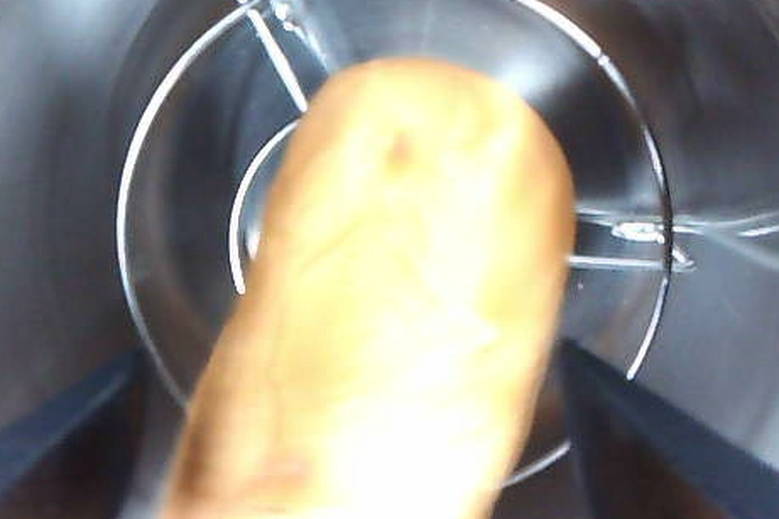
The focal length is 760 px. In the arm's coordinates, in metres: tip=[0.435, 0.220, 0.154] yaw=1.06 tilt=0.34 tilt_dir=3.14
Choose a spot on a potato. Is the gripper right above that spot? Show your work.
Potato: pixel (382, 325)
Spot straight below the gripper: (359, 371)
Error right in the image ≈ 0.007 m
Error up in the image ≈ 0.013 m
Image right, in the arm's axes = (cos(yaw), sin(yaw)) = (cos(1.06), sin(1.06)) = (0.489, 0.872)
Image up, in the arm's axes = (-sin(yaw), cos(yaw)) = (-0.872, 0.489)
Move = error right * image right + error up * image up = 0.007 * (0.489, 0.872) + 0.013 * (-0.872, 0.489) = (-0.008, 0.012) m
New position = tip + move = (0.435, 0.220) + (-0.008, 0.012) = (0.427, 0.232) m
Length of the move = sqrt((-0.008)^2 + 0.012^2) = 0.014 m
Lined up (within 0.02 m)? 0.014 < 0.02, so yes
